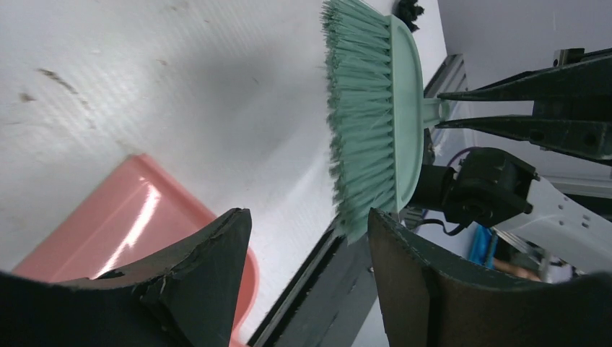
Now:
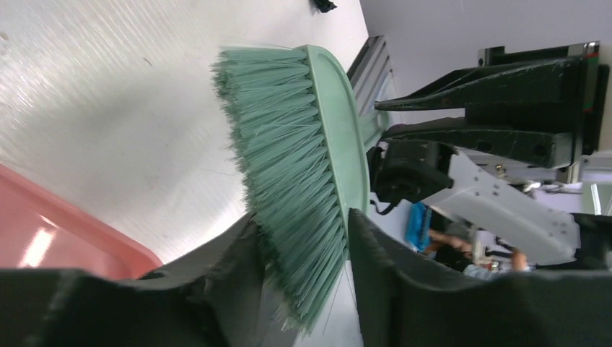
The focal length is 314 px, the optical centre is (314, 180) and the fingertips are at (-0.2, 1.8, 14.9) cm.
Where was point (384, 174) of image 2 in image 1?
[454, 194]
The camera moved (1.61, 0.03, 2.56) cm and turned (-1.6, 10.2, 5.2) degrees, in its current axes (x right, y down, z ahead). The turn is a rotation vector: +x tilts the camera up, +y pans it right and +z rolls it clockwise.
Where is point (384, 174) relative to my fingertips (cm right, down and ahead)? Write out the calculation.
Same point in image 1: (454, 194)
Lens distortion: small
With the camera's turn undone = (454, 194) rotated by (1.6, -10.2, -5.2) degrees = (392, 175)
Shift in x = 392 - 384 = 8 px, too small to triangulate
Estimated depth ≈ 36.5 cm
Right of the camera = (x - centre x) · depth / focal length = (384 - 314) · 36.5 / 314 = 8.1 cm
Down from the camera = (y - centre y) · depth / focal length = (174 - 180) · 36.5 / 314 = -0.7 cm
From the fingertips = (right, down, depth) - fingertips = (8.1, -0.7, 36.5) - (-0.2, 1.8, 14.9) = (8.3, -2.5, 21.6) cm
Between the fingers? no
